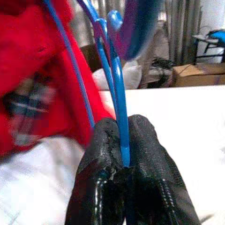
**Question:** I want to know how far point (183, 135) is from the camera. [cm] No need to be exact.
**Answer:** About 44 cm.

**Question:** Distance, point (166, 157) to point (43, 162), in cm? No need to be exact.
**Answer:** About 22 cm, straight-line.

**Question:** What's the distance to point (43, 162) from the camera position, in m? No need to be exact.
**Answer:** Roughly 0.26 m from the viewpoint.

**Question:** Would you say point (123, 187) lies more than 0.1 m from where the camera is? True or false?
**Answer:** false

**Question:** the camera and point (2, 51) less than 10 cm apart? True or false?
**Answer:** false

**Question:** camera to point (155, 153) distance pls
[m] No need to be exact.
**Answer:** Point (155, 153) sits about 0.07 m away.

